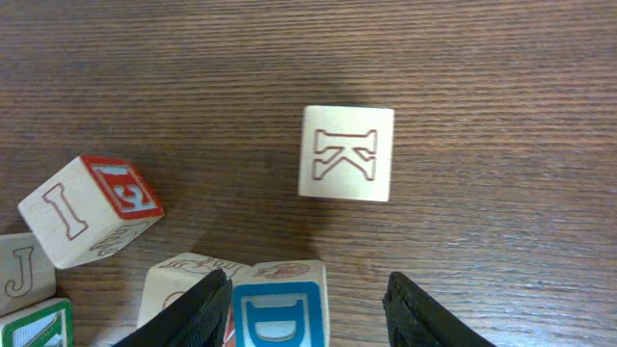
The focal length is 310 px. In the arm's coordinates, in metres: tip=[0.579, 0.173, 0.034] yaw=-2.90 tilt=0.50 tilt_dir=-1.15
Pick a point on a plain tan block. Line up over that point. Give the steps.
Plain tan block: pixel (26, 268)
Going straight down, the gripper lands at: (307, 281)
Error right in the image: about -0.121 m
Error up in the image: about -0.004 m
Image right, in the arm's axes = (cos(yaw), sin(yaw)) = (cos(-2.90), sin(-2.90)) = (-0.971, -0.239)
Image up, in the arm's axes = (-sin(yaw), cos(yaw)) = (0.239, -0.971)
Move = error right * image right + error up * image up = -0.121 * (-0.971, -0.239) + (-0.004) * (0.239, -0.971) = (0.117, 0.033) m
Goal = tip + move = (0.579, 0.173) + (0.117, 0.033) = (0.696, 0.206) m
Distance to move = sqrt(0.117^2 + 0.033^2) = 0.122 m
Lined up before moving (within 0.02 m)? 0.122 >= 0.02, so no
